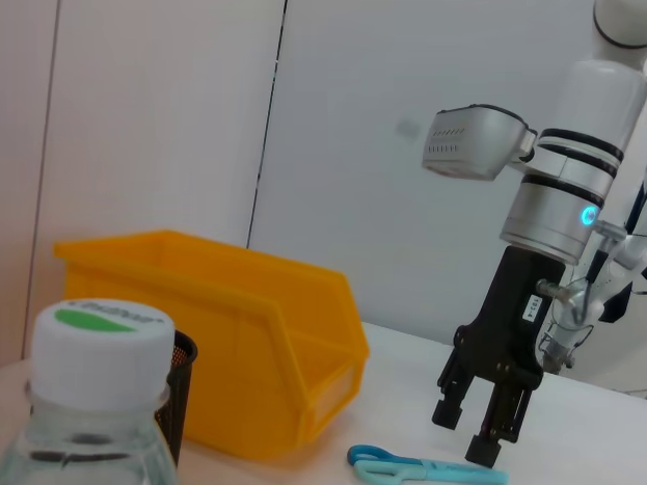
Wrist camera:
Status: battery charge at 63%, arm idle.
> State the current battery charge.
The battery charge is 63%.
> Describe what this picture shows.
A white robot arm with a black gripper reaches down towards blue scissors on a white table, with a yellow-orange plastic bin, a black mesh container and a white-capped clear bottle nearby.
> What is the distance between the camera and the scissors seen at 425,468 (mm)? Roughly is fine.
465
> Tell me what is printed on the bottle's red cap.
The bottle's cap is white, not red, and it has a green mark and some blurry lettering on it.
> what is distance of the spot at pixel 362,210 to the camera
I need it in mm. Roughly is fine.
863
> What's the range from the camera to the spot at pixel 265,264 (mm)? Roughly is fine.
550
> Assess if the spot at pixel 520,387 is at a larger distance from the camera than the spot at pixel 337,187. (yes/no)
No.
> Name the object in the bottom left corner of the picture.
A clear bottle with a white cap
